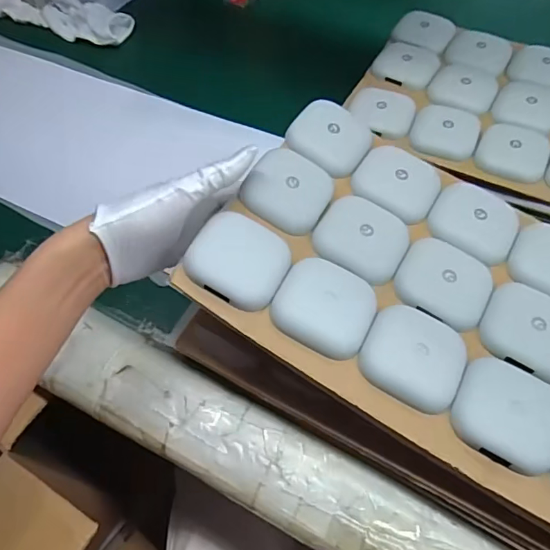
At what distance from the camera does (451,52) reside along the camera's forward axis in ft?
1.792

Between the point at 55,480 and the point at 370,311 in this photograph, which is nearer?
the point at 370,311

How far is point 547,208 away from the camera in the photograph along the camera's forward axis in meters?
0.445

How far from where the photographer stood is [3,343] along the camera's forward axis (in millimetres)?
295

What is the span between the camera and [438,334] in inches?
13.34

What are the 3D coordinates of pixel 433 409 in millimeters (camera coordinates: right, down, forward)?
(104, 88, 316)

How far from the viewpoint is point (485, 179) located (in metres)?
0.454

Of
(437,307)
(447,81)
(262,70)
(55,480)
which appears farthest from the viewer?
(262,70)

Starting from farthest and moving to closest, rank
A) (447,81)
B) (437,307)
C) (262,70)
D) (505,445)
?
(262,70) > (447,81) > (437,307) > (505,445)

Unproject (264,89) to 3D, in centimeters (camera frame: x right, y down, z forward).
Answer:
(-1.8, -31.0, 80.7)

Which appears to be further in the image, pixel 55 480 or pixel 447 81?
pixel 55 480

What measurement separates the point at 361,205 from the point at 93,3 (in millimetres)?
579

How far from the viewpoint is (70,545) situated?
1.308ft

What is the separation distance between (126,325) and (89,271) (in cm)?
14.3

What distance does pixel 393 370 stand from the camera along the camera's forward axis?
323mm

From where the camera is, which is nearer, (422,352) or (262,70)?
(422,352)

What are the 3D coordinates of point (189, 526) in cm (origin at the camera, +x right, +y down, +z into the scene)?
(-10.0, 29.5, 56.7)

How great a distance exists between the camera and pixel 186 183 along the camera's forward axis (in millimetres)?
327

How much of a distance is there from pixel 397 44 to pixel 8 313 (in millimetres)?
482

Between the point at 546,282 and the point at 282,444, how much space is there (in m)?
0.236

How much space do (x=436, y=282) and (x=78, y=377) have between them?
309 mm

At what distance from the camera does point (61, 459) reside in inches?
26.51

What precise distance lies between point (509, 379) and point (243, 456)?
8.01 inches
